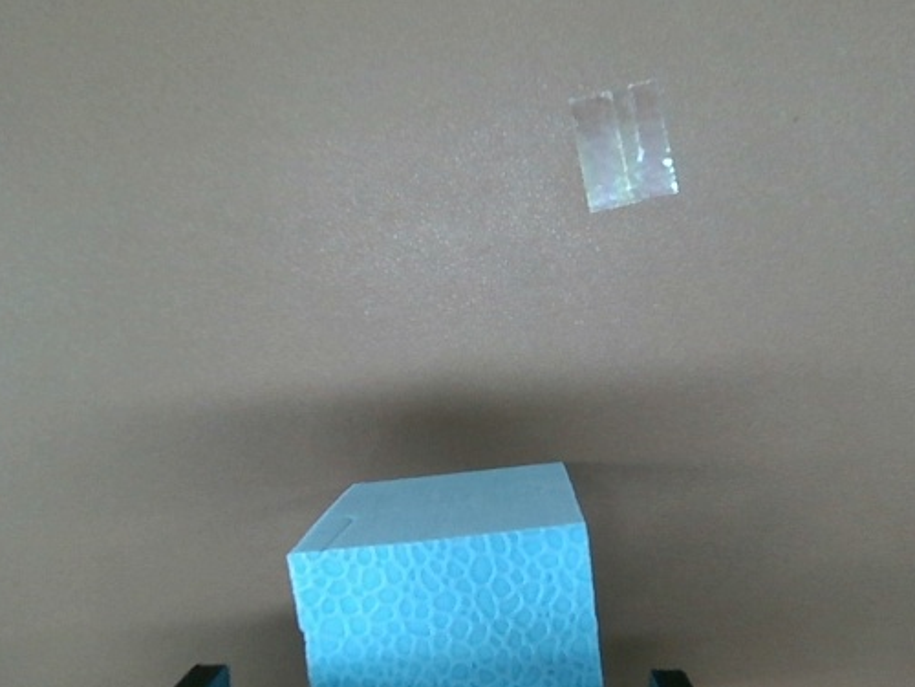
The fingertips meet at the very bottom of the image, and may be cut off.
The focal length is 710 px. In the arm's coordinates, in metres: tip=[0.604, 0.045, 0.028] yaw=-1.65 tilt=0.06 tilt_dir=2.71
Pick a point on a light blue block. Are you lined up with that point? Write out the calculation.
Light blue block: pixel (447, 599)
Going straight down, the gripper lands at: (442, 683)
Error right in the picture ~ 0.003 m
Error up in the picture ~ 0.028 m
Picture right, in the arm's axes = (cos(yaw), sin(yaw)) = (cos(-1.65), sin(-1.65)) = (-0.079, -0.997)
Picture up, in the arm's axes = (-sin(yaw), cos(yaw)) = (0.997, -0.079)
Move = error right * picture right + error up * picture up = 0.003 * (-0.079, -0.997) + 0.028 * (0.997, -0.079) = (0.028, -0.005) m
Target = tip + move = (0.604, 0.045) + (0.028, -0.005) = (0.632, 0.040) m
Length of the move = sqrt(0.028**2 + (-0.005)**2) = 0.028 m
Lined up (within 0.02 m)? 0.028 >= 0.02, so no
